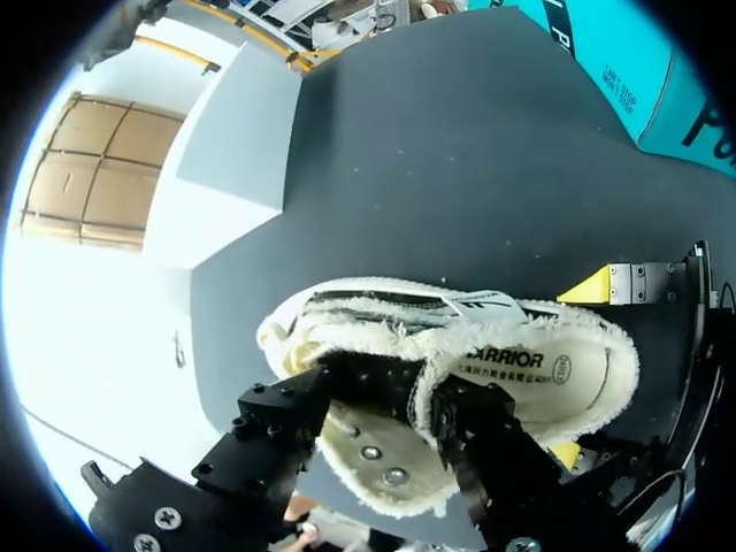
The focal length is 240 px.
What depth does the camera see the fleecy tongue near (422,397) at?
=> roughly 87 millimetres
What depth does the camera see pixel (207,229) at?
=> roughly 273 millimetres
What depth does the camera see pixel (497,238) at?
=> roughly 151 millimetres
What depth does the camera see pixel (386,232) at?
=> roughly 197 millimetres
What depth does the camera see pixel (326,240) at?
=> roughly 230 millimetres
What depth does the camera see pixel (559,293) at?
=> roughly 125 millimetres
